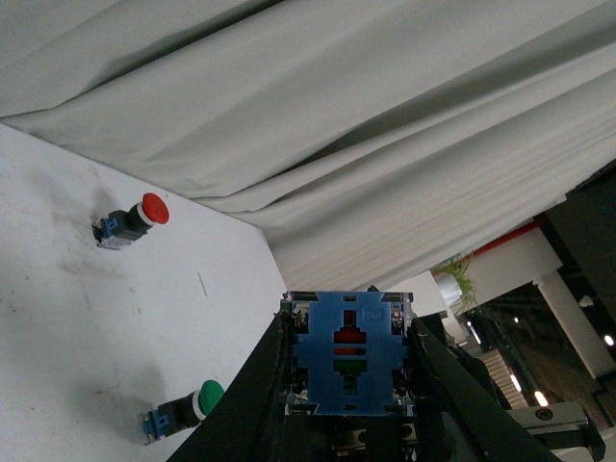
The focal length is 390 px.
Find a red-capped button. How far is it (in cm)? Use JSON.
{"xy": [136, 219], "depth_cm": 42.0}
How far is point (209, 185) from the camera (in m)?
0.650
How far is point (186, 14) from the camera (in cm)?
32.0
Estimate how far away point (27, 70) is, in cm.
31.4
